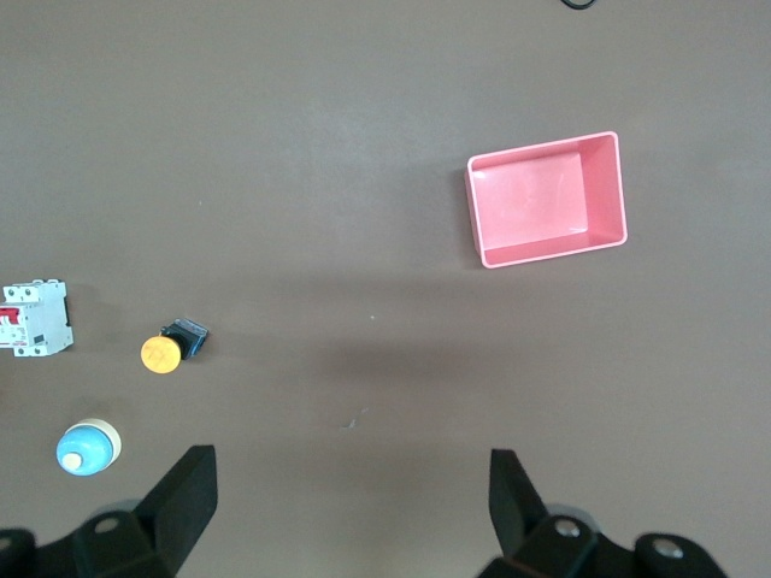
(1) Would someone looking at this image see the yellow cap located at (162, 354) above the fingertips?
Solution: Yes.
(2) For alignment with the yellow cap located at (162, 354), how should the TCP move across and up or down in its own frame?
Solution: 21.3 cm left and 3.9 cm down.
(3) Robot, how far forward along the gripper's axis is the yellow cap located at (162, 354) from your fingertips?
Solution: 30.0 cm.
